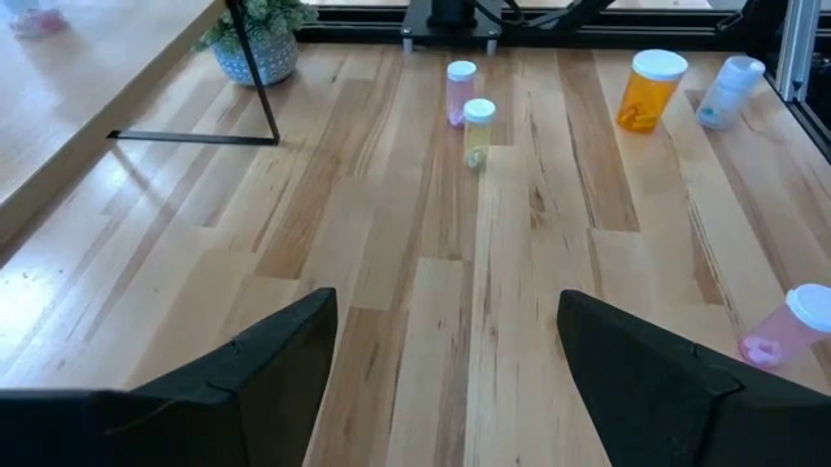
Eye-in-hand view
**Between the small green potted plant and the pink bottle at pixel (795,326), which object is the closer one to the gripper's fingertips?
1) the small green potted plant
2) the pink bottle**
2) the pink bottle

**Toward the yellowish bottle at pixel (658,65), how far does the small green potted plant at pixel (266,30) need to go in each camera direction: left/right, up/down, forward/back?
1) 37.4 cm to the left, then 6.0 cm down, then 5.9 cm back
2) 37.4 cm to the right, then 6.0 cm up, then 5.9 cm back
3) 37.4 cm to the right, then 6.0 cm down, then 5.9 cm back
4) 37.4 cm to the left, then 6.0 cm up, then 5.9 cm back**
3) 37.4 cm to the right, then 6.0 cm down, then 5.9 cm back

